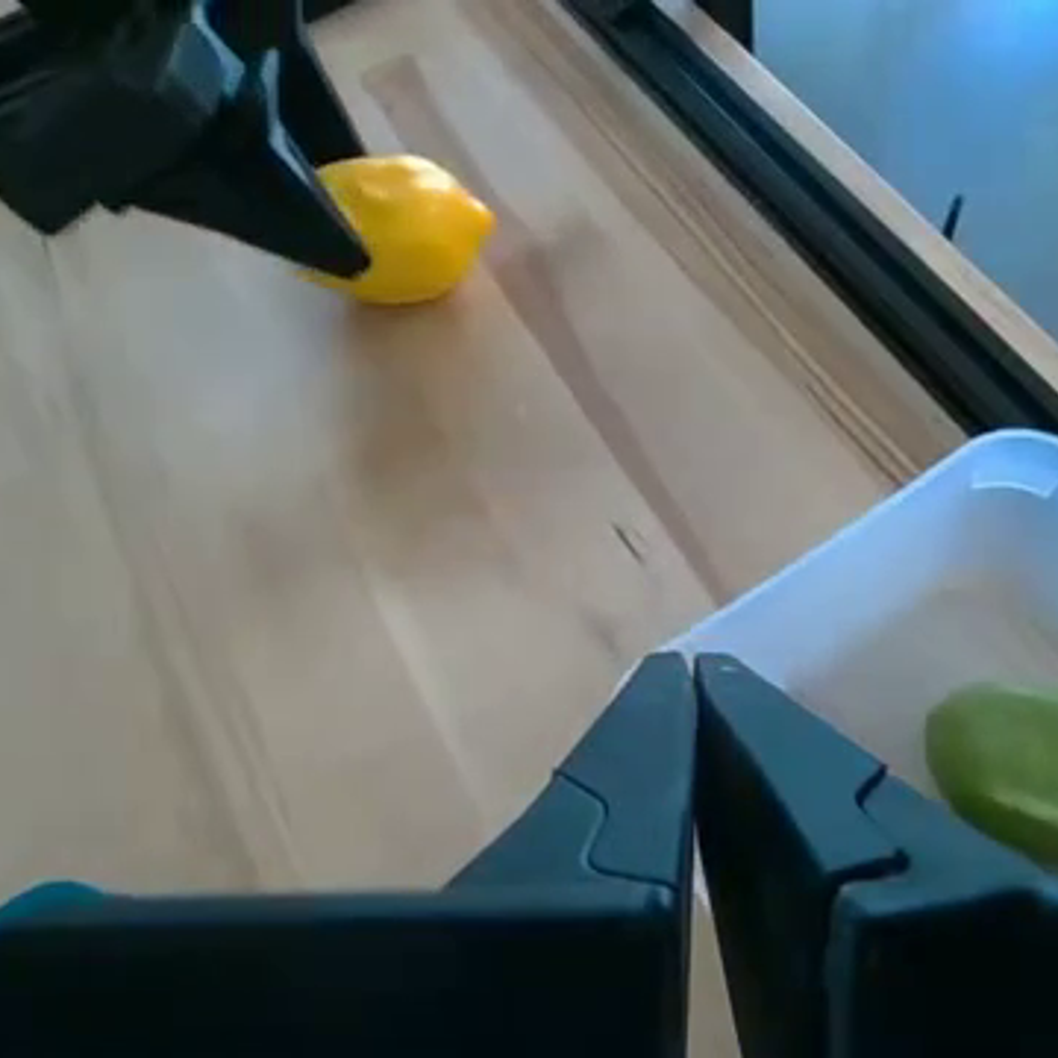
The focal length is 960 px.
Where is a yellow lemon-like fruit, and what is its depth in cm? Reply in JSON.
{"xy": [415, 216], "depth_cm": 31.8}
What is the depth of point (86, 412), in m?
0.35
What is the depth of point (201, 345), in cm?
35.6
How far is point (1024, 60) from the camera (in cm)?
157.0
